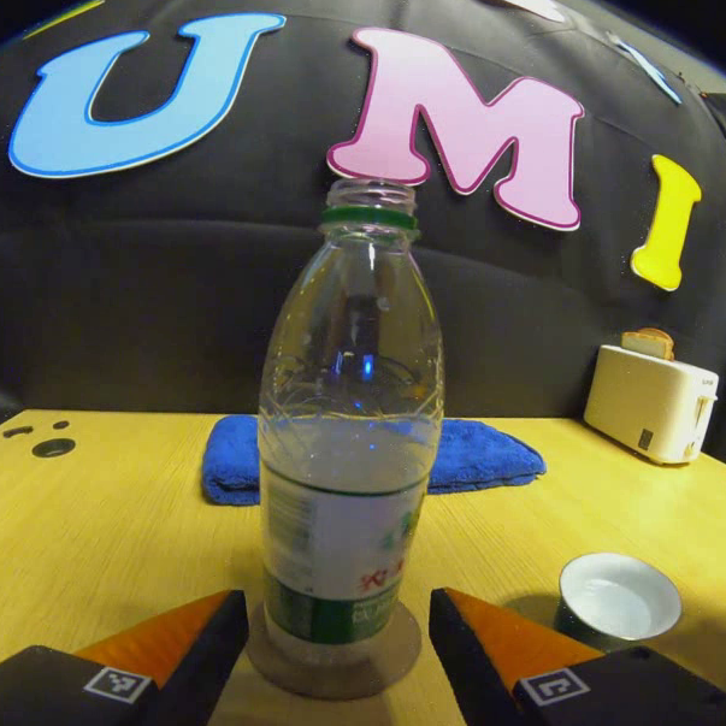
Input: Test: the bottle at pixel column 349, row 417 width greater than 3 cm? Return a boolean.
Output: true
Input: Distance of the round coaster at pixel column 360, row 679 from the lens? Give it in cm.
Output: 14.5 cm
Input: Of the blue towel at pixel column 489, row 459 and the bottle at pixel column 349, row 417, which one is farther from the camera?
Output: the blue towel
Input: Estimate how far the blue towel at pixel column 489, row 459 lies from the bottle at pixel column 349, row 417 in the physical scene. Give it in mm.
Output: 300 mm
